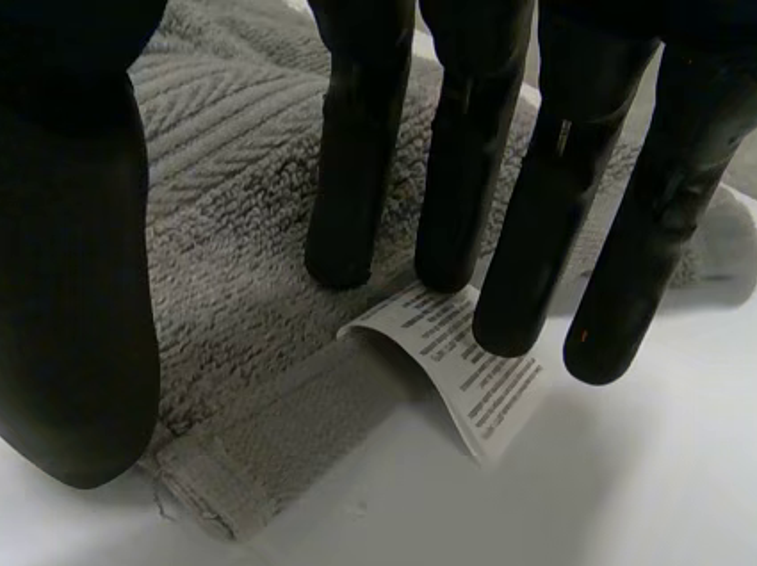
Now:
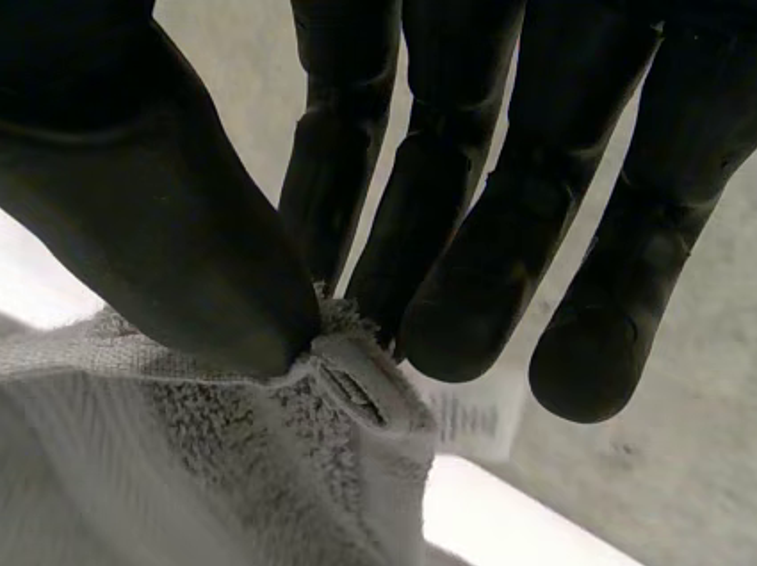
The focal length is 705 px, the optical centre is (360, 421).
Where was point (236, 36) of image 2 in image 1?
out of view
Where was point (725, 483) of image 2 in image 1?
out of view
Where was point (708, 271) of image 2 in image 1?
out of view
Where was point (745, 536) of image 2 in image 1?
out of view
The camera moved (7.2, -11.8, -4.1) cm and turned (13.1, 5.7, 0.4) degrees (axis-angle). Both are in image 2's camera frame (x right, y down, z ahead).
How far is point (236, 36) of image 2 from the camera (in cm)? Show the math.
In image 1: out of view, so can't triangulate
Depth by eye ~ 70.7 cm
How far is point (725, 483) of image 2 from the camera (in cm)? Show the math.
In image 1: out of view, so can't triangulate
Depth by eye ~ 53.5 cm
